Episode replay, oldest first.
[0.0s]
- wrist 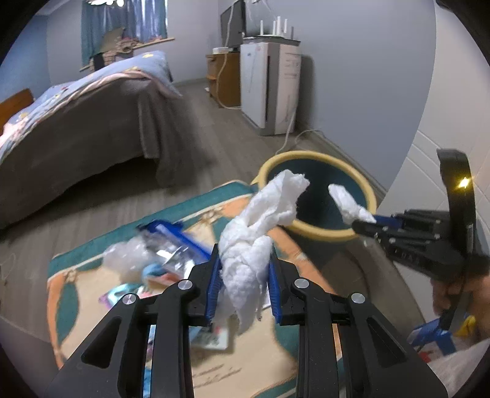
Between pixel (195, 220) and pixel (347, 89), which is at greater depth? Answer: Pixel (347, 89).
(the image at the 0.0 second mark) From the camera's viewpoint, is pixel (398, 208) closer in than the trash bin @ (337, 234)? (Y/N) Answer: N.
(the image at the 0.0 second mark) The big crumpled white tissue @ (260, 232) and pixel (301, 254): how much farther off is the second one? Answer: 159 mm.
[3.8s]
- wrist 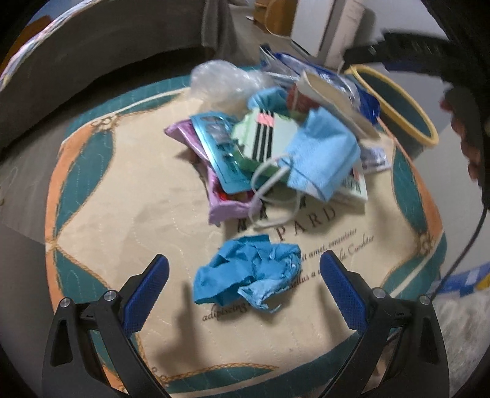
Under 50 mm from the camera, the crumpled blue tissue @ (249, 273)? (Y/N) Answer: N.
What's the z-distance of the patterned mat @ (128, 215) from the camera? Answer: 146 mm.
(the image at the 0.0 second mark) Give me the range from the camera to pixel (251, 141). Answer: 1031 mm.
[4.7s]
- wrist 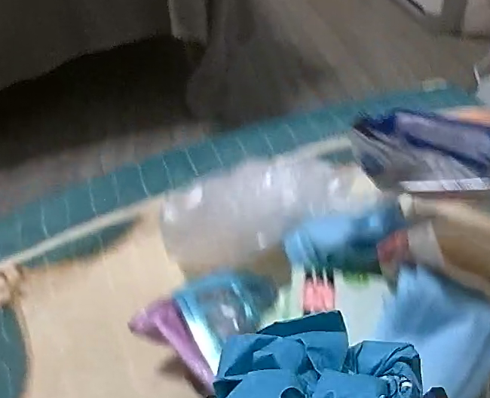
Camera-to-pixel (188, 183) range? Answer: 312 mm.
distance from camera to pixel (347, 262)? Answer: 221 mm.
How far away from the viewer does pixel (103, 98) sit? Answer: 881 mm.
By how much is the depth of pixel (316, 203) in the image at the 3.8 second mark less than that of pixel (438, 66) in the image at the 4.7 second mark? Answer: 747 mm.
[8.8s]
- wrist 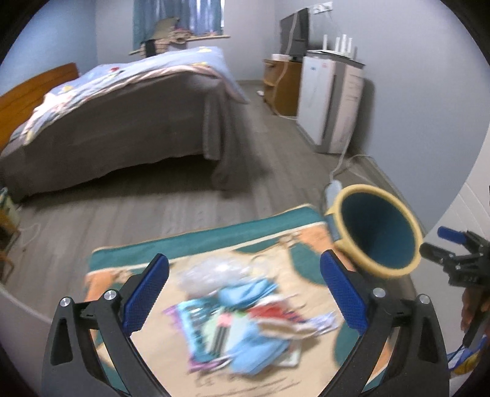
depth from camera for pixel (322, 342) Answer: 206 mm.
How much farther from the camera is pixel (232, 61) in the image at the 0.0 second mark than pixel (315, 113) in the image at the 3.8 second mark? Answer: 1050 mm.
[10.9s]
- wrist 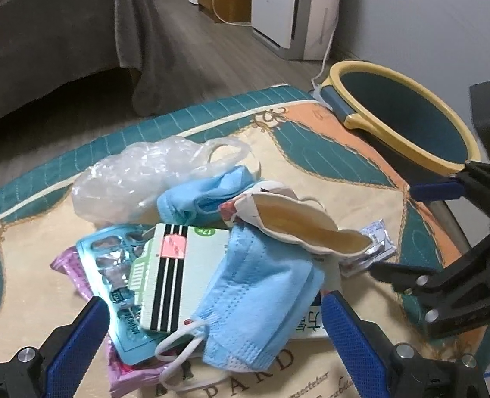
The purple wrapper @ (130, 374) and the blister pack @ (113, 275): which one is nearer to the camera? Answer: The purple wrapper.
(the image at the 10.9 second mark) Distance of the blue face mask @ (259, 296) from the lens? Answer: 122 mm.
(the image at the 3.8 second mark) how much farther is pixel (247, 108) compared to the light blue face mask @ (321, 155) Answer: 58 mm.
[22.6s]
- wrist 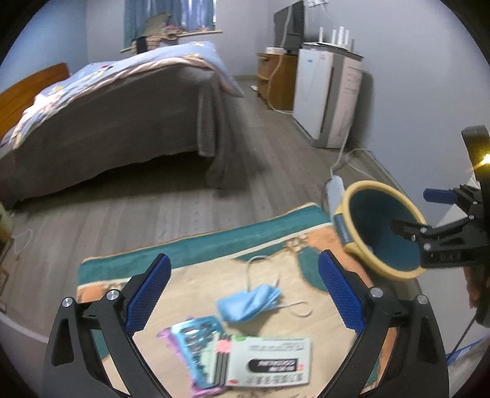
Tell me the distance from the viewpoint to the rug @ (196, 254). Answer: 288 mm.
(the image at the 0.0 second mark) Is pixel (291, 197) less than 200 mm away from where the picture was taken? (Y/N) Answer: Y.
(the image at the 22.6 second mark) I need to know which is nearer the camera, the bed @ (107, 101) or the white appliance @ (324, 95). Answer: The bed.
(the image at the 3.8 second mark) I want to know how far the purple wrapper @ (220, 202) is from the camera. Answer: 131 mm.
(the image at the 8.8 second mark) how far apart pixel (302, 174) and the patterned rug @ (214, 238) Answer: 666 mm.
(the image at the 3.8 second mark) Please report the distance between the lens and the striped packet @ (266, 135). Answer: 148 mm.
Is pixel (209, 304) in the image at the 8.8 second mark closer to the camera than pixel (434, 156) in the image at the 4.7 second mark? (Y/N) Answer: N.
